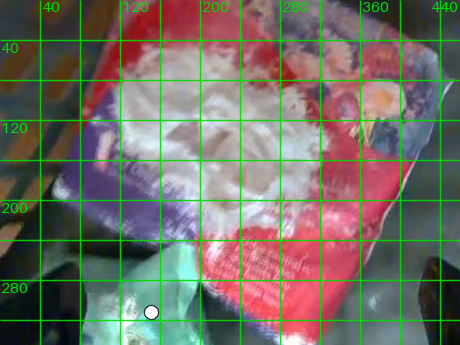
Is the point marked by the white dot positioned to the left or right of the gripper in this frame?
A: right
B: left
B
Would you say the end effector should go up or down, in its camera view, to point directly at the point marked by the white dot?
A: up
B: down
B
